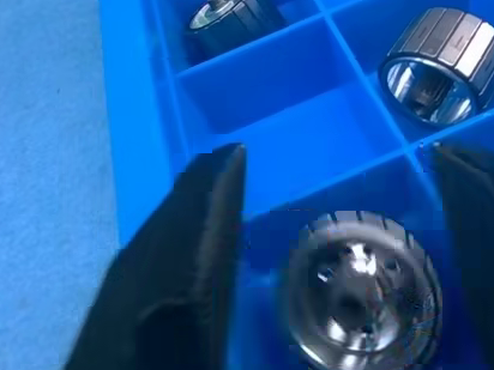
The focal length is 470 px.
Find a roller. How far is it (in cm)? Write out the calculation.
Location: (363, 313)
Edge pixels: (279, 300), (441, 300)
Apparent size = 441 − 279 = 162 px
Actual size ≈ 3.7 cm
Depth = focal length × actual size ÷ apparent size = 470 × 3.7 ÷ 162 = 10.7 cm
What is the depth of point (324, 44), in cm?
15.7
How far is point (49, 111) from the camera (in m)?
0.212
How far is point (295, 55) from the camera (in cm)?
15.7
